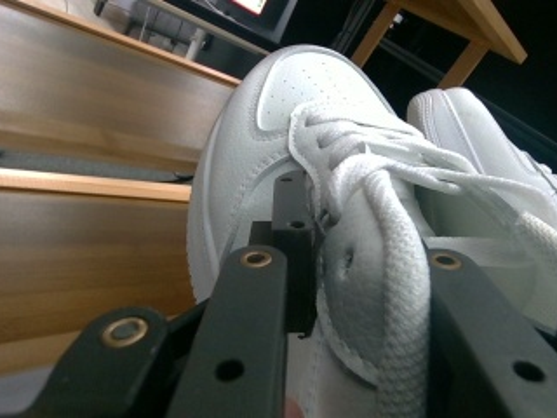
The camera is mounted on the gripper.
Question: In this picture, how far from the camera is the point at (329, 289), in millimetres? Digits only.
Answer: 87

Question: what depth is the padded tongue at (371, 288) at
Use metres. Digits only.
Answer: 0.077

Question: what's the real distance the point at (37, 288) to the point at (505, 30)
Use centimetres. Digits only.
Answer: 46.3

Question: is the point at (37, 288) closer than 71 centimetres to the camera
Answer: Yes

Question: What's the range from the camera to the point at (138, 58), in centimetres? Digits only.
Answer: 35.8

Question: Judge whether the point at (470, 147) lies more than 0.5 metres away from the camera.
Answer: No

